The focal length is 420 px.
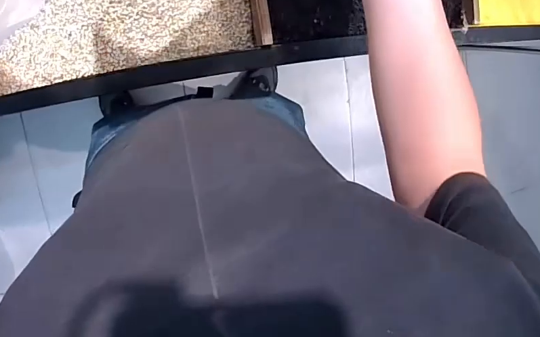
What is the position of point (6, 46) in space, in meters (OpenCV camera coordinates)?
(-0.376, -0.177, 0.493)

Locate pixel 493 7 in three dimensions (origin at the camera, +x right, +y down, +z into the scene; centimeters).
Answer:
(42.2, -28.1, 64.1)

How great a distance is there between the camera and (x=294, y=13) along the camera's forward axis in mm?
564

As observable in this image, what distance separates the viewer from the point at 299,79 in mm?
1597

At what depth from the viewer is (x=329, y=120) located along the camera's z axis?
1.560 m

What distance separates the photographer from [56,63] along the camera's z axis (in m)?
0.516

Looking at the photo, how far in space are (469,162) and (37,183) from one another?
1.487 m

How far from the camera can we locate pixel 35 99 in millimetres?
522

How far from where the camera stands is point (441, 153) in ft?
1.075

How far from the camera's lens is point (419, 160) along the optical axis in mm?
336

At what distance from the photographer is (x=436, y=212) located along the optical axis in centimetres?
29.9

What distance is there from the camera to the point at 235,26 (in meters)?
0.578

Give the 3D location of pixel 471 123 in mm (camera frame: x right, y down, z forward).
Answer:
(182, -38, 339)
